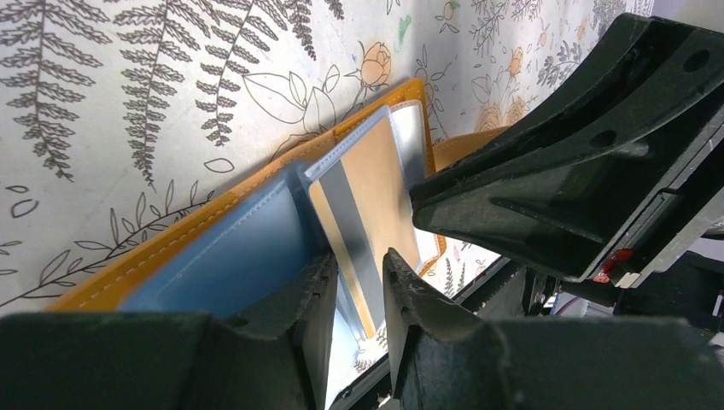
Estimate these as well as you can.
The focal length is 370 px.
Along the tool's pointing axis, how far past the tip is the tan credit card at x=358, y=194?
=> 0.6 inches.
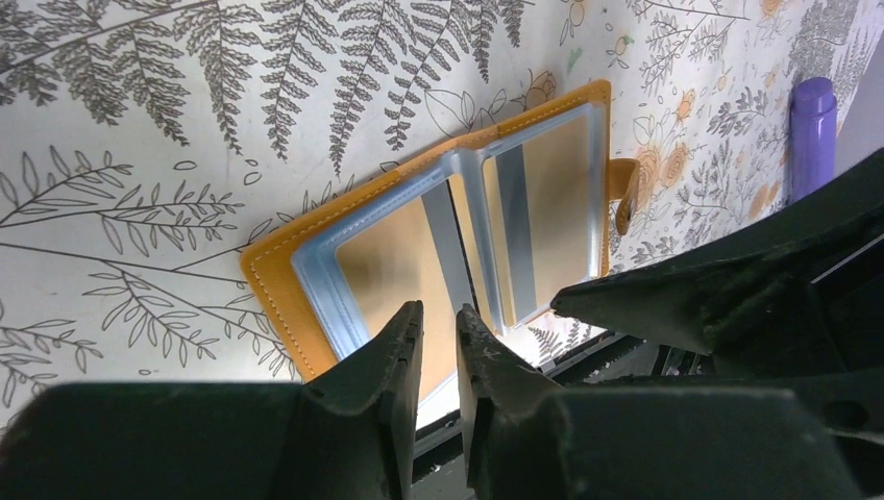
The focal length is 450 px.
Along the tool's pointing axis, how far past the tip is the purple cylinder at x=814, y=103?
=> 10.3 inches.
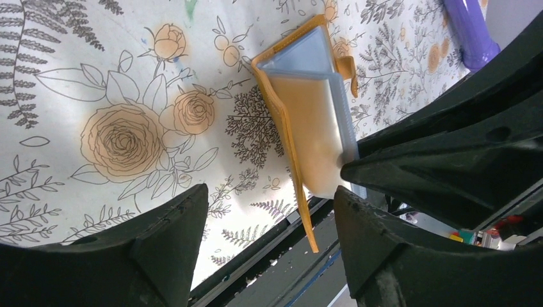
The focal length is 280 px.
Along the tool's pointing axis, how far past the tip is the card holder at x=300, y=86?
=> 1.7 inches.
